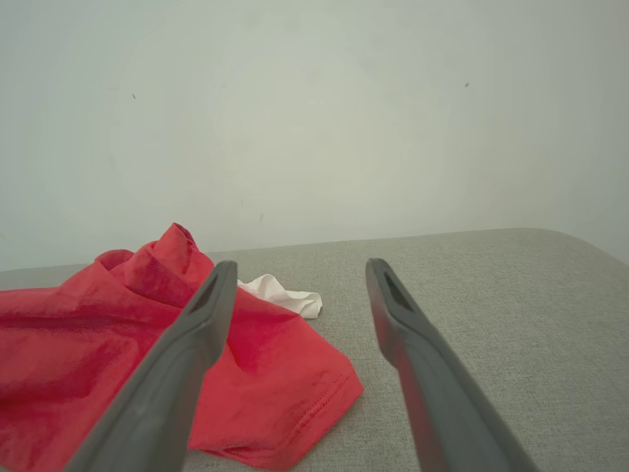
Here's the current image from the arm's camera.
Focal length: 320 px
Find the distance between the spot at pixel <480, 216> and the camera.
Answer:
about 62.2 cm
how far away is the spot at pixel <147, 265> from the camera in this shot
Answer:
about 24.0 cm
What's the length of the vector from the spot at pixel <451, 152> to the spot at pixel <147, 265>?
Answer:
about 53.8 cm
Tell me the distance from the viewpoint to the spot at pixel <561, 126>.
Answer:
about 56.4 cm
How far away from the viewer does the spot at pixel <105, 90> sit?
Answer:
about 58.0 cm
